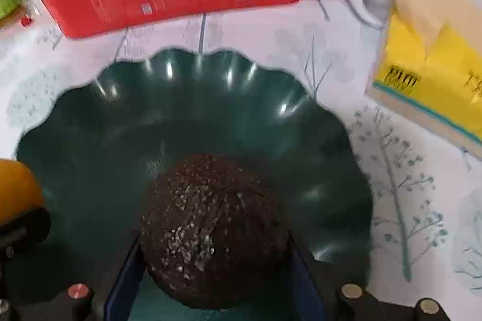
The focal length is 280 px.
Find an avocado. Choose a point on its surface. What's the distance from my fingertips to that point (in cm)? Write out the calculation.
Where the fingertips would meet: at (216, 239), depth ≈ 12.9 cm
Avocado: at (213, 232), depth ≈ 8.8 cm
Ahead = object depth − fingertip depth = 8.8 − 12.9 = -4.1 cm
Right of the fingertips ≈ -0.1 cm
Down from the fingertips ≈ -1.4 cm
Straight-line distance = √(ahead² + right² + down²) = √((-4.1)² + (-0.1)² + (-1.4)²) = 4.3 cm
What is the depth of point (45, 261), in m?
0.152
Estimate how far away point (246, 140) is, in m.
0.181
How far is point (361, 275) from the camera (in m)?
0.118
